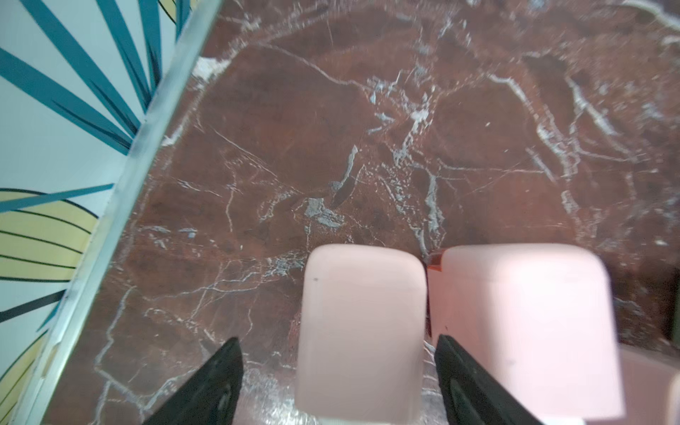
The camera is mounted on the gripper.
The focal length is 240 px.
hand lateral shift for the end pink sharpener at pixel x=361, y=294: Right: 0.009 metres.
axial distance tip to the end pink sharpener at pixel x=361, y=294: 0.011 metres.
